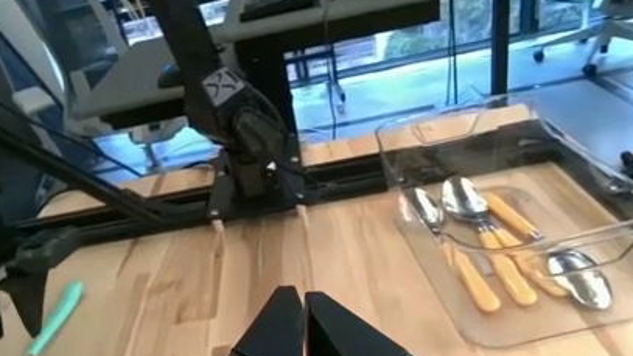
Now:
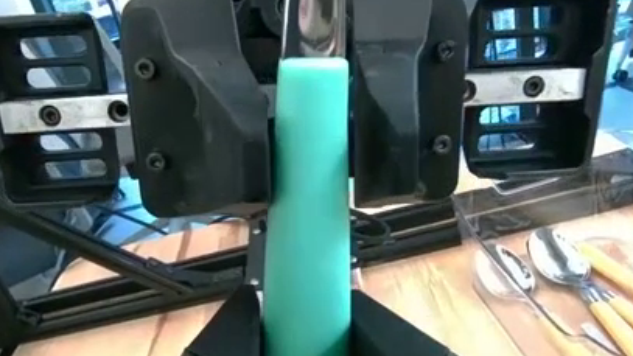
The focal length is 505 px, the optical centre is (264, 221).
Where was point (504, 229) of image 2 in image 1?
[426, 179]
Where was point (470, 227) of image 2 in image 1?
[396, 177]
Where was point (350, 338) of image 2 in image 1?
on the gripper
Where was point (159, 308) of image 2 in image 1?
[133, 233]
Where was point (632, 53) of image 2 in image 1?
[602, 49]
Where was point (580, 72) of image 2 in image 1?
moved
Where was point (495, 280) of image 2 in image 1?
[411, 216]
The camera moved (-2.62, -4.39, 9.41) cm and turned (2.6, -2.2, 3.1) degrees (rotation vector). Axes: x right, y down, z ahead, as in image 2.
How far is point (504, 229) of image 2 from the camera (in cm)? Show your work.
Match in image 1: (426, 179)
Lens distortion: small
Corrected for the turn = (426, 179) rotated by (-2.6, 2.2, -3.1) degrees = (445, 192)
Disparity in x = 445 − 504 = -59 px
Pixels from centre = 445 − 264 = 181 px
Depth = (focal length × move right − pixels from centre × move ahead) ÷ disparity = (505 × (-2.62) − 181 × 9.41) ÷ (-59) = (-1323.1 − 1703.21) ÷ (-59) = -3026.31 ÷ (-59) = 51.3 cm
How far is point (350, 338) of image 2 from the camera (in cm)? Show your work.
Match in image 1: it moves with the camera, so can't triangulate
Depth ≈ 8.8 cm
